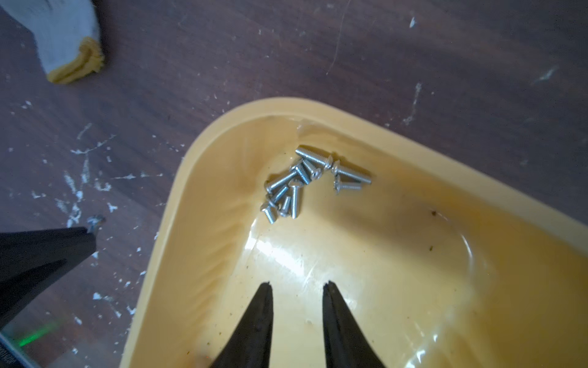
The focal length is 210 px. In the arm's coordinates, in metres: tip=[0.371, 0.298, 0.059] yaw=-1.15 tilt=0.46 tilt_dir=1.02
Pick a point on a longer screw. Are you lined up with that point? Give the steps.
Longer screw: at (280, 180)
Going straight down, the gripper lands at: (313, 255)
Gap right in the image ≈ -0.021 m
Gap up in the image ≈ 0.047 m
Image right, in the arm's axes = (cos(yaw), sin(yaw)) = (cos(-1.15), sin(-1.15)) = (0.408, -0.913)
Image up, in the arm's axes = (-sin(yaw), cos(yaw)) = (0.913, 0.408)
Move = gap right × image right + gap up × image up = -0.021 × (0.408, -0.913) + 0.047 × (0.913, 0.408) = (0.034, 0.038) m
Goal = tip + move = (0.371, 0.298) + (0.034, 0.038) = (0.405, 0.336) m
Length of the move = √(0.034² + 0.038²) = 0.051 m
Lined up (within 0.02 m)? 0.051 ≥ 0.02, so no
